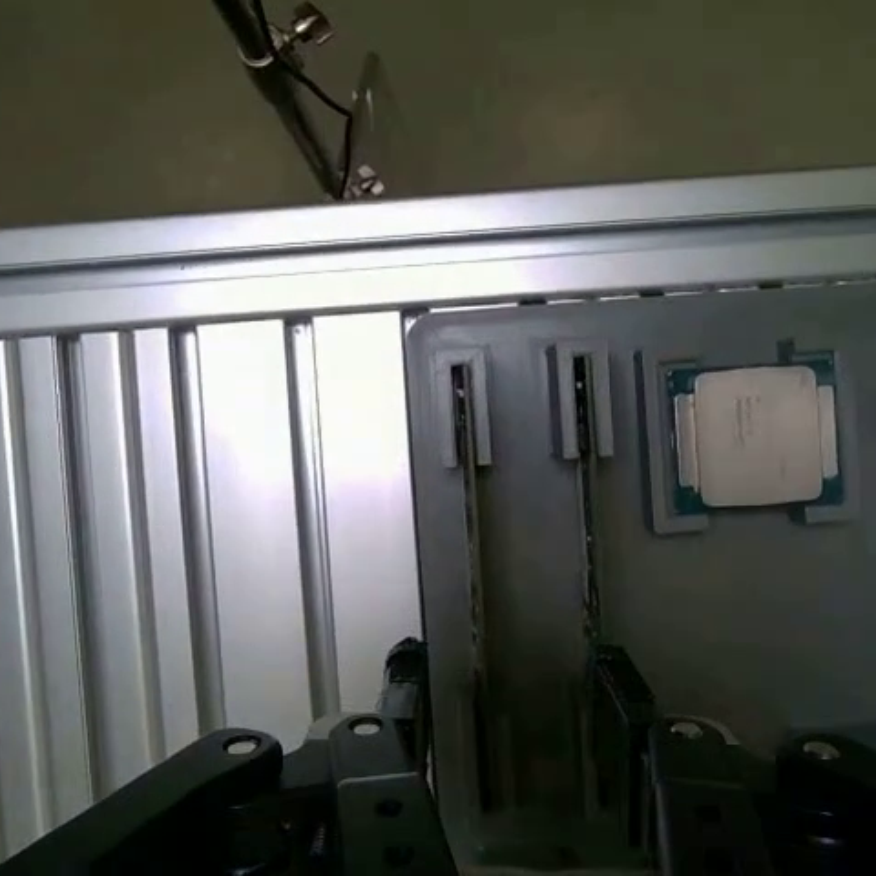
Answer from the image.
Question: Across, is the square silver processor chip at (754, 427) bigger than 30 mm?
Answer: Yep.

